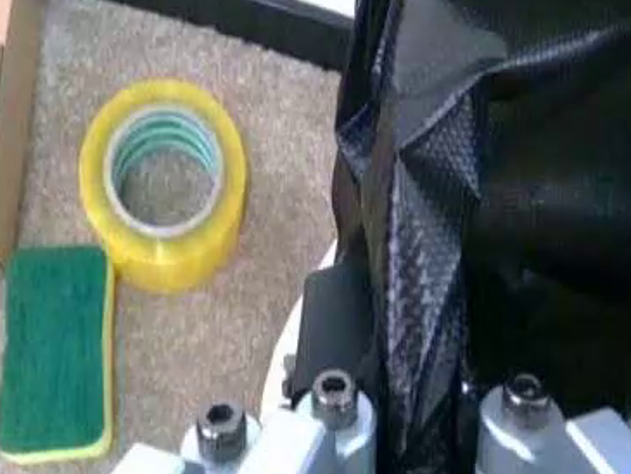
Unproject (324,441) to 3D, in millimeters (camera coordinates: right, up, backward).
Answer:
(1, -22, -78)

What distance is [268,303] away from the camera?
447 mm

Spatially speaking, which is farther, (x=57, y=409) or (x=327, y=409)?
(x=57, y=409)

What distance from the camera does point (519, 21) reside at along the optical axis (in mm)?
107

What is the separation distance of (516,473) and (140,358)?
0.374 m

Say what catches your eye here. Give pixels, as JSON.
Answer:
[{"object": "bag", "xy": [611, 134]}]

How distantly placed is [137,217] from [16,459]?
0.156 meters

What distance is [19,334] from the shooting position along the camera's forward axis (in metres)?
0.385

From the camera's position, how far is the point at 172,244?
41.9 centimetres

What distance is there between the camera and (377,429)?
0.094 metres

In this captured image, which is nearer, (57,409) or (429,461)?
(429,461)

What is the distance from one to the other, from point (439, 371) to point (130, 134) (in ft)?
1.295

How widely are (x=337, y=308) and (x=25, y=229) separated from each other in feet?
1.301

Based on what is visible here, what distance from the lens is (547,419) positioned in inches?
3.33

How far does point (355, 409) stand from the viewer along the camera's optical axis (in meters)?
0.088

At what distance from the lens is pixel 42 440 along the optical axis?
0.365 m

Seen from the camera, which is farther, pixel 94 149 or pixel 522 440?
pixel 94 149

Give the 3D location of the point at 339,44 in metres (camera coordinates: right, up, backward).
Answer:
(0.023, 0.128, -0.502)
